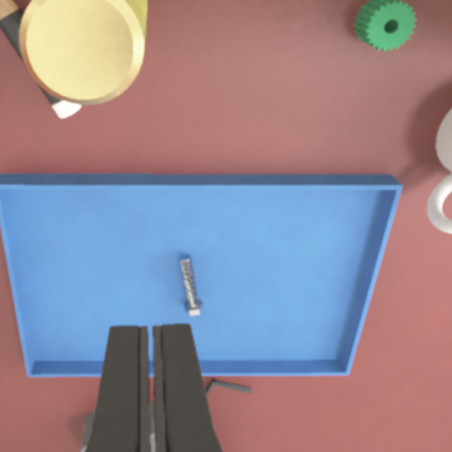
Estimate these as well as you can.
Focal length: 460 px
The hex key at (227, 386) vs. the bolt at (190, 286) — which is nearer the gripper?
The bolt.
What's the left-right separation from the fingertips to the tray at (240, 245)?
Right 3.2 inches.
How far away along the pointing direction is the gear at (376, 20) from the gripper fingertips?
About 9.0 inches.
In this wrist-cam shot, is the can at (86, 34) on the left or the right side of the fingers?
Left.
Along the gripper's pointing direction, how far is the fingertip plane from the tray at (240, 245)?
About 9.5 inches.
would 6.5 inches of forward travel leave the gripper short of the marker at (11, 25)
Yes.
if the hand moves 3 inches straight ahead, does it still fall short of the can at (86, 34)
Yes.
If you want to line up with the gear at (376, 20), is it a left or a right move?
Right.
